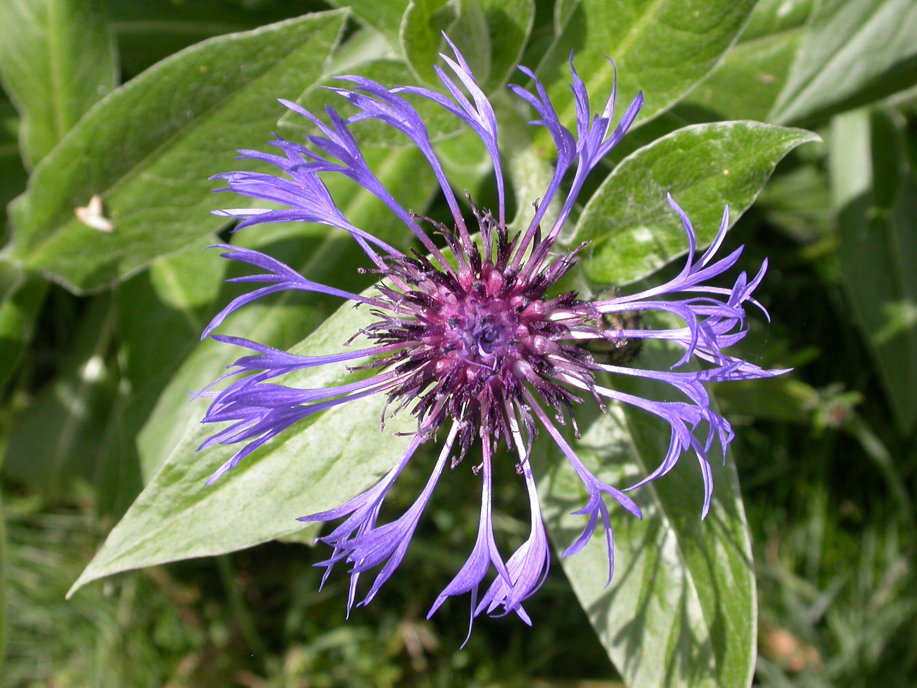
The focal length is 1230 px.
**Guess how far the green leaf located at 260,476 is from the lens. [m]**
0.12 m.

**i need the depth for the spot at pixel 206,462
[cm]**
12 cm.

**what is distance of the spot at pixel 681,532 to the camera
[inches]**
5 in.

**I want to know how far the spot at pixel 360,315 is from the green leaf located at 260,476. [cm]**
2 cm.

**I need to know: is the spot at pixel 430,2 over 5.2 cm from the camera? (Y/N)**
Y.

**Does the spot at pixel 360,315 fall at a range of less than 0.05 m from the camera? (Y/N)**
N.

